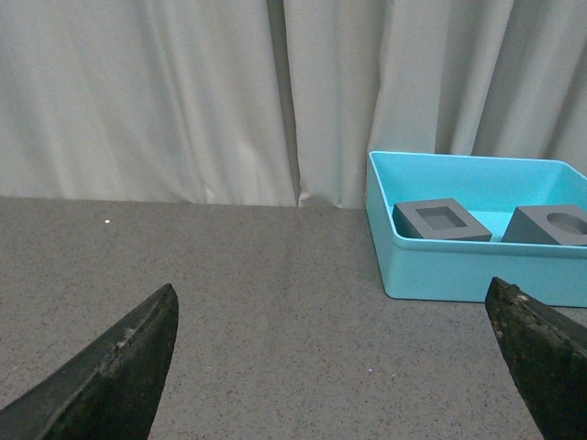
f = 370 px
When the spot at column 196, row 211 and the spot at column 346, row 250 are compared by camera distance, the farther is the spot at column 196, row 211.
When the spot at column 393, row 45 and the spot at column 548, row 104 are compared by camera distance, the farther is the spot at column 548, row 104.
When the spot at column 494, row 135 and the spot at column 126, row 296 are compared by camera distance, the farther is the spot at column 494, row 135.
